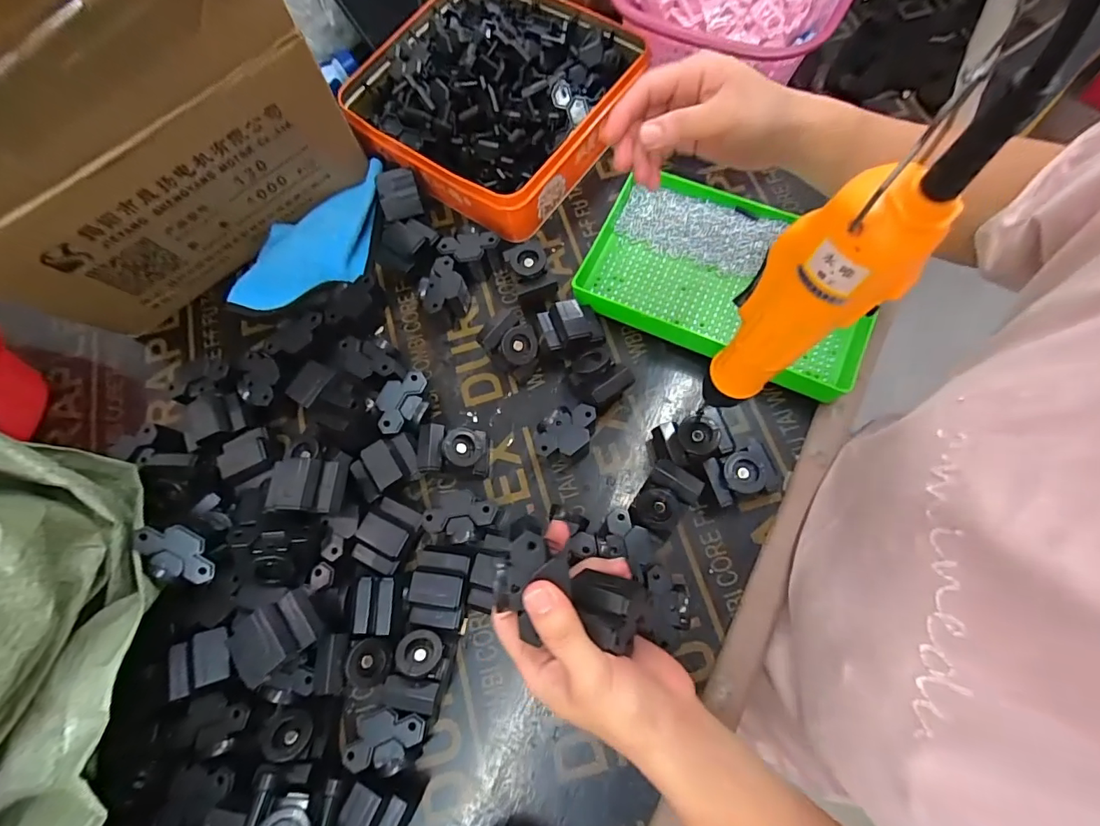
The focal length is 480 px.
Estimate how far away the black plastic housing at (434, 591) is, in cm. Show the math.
Edge pixels: (443, 551), (434, 630)
True size ≈ 6.0 cm
Size in the image = √((443 − 434)² + (630 − 551)²) = 80 px
Distance from the camera = focal length × true size / size in the image = 480 × 6.0 / 80 = 36.0 cm
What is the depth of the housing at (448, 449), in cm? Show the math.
Edge pixels: (416, 450), (489, 449)
True size ≈ 6.1 cm
Size in the image = √((489 − 416)² + (450 − 449)²) = 73 px
Distance from the camera = focal length × true size / size in the image = 480 × 6.1 / 73 = 40.1 cm
